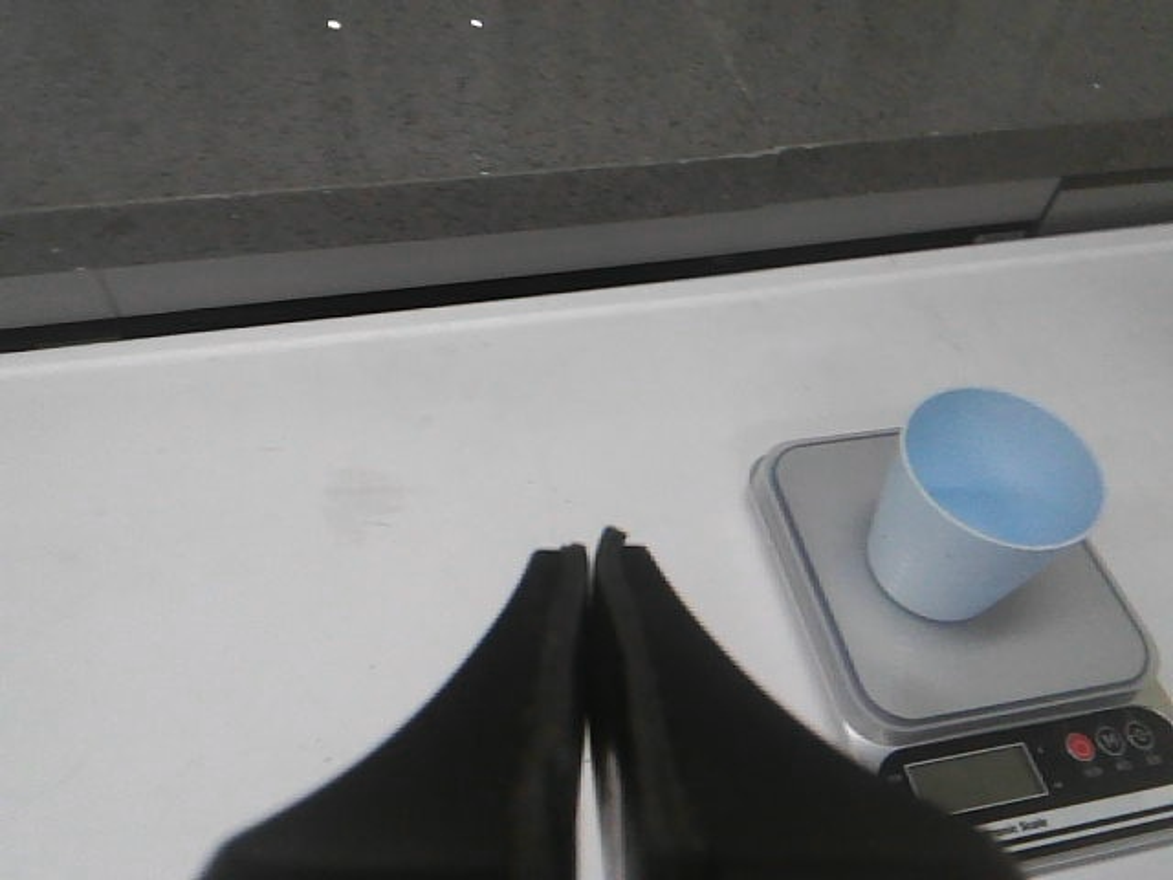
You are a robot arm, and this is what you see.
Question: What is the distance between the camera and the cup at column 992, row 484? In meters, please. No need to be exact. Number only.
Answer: 0.38

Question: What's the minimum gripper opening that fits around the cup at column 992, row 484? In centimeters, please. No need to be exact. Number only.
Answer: 10

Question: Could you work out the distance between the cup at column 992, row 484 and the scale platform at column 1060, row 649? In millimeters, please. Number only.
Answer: 79

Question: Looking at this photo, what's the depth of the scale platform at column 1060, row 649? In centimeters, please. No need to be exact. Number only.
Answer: 39

